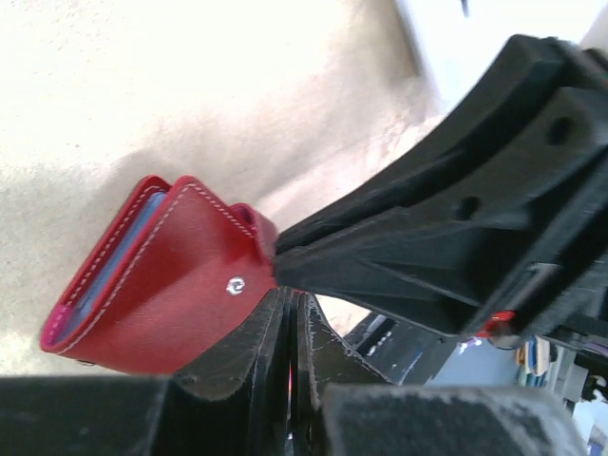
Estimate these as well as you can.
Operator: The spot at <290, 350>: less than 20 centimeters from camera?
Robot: Yes
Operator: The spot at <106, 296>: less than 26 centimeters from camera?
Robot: Yes
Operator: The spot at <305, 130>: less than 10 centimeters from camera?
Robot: No
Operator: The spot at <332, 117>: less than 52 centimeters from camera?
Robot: Yes
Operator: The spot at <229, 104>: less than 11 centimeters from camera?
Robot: No
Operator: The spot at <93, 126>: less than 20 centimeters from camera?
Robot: Yes
